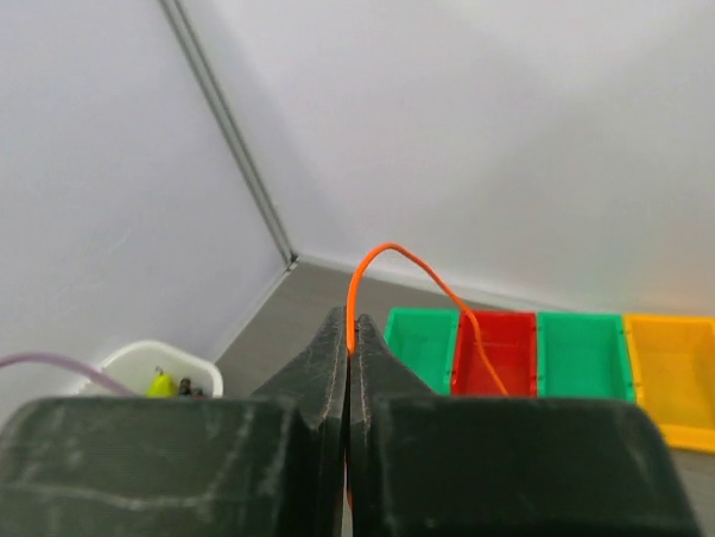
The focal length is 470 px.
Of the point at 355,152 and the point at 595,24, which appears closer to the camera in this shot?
the point at 595,24

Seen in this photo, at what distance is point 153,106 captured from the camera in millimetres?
792

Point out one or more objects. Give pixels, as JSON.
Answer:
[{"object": "thin orange-red cable", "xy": [390, 246]}]

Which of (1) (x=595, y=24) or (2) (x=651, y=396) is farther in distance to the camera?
(2) (x=651, y=396)

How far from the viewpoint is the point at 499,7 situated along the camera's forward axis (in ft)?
1.80

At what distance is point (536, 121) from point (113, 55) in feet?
2.12

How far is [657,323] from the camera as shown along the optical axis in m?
0.68

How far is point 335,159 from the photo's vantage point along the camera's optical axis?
2.834 feet

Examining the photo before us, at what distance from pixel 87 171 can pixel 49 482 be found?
32.18 inches

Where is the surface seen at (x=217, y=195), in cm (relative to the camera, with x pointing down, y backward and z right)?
(-14.9, -94.7, -28.5)

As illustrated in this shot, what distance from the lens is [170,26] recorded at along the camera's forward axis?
78.7cm

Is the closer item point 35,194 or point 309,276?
point 35,194

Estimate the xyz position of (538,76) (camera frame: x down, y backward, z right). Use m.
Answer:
(-0.242, -0.582, 0.229)

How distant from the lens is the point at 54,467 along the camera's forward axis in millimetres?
32

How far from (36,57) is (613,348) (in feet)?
3.05

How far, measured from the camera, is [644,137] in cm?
56.9

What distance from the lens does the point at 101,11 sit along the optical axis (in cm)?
69.2

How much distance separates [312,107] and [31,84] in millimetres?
410
